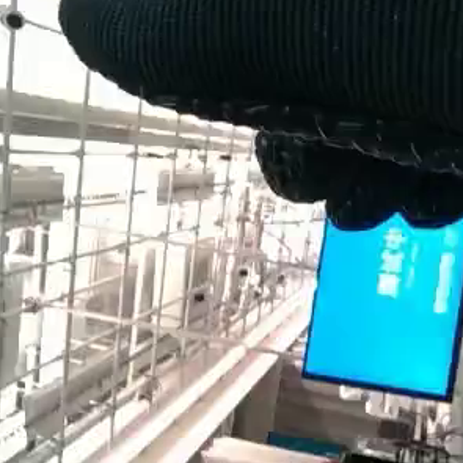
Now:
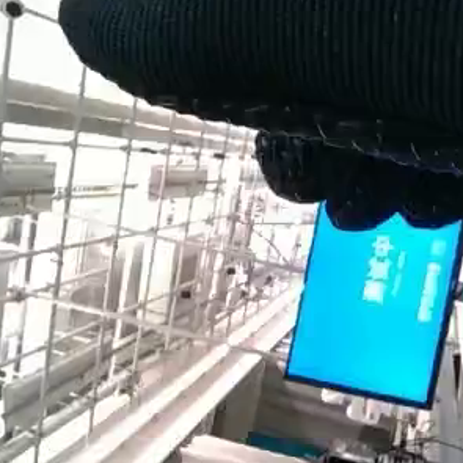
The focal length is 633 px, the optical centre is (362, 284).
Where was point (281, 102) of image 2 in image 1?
on the gripper
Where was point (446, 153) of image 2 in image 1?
on the gripper
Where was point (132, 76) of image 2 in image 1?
on the gripper
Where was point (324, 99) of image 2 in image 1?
on the gripper
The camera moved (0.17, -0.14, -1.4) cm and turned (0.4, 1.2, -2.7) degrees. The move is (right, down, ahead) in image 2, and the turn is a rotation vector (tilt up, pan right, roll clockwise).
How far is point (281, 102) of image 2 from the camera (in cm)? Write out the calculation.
In image 1: it moves with the camera, so can't triangulate
Estimated depth: about 7.2 cm
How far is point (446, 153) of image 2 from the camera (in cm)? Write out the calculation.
In image 1: it moves with the camera, so can't triangulate
Estimated depth: about 7.0 cm
